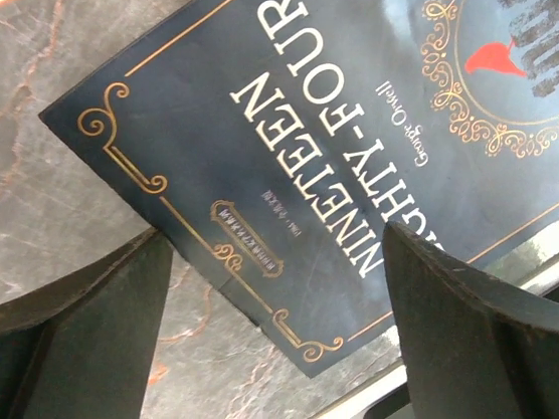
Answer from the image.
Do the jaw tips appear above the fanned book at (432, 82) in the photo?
No.
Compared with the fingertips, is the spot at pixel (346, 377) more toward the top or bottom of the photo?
The spot at pixel (346, 377) is closer to the bottom edge than the fingertips.
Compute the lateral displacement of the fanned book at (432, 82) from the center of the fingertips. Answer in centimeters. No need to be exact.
I'd say 6cm to the right.
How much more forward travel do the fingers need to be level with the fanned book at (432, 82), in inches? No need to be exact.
Roughly 2in ahead of the tips.
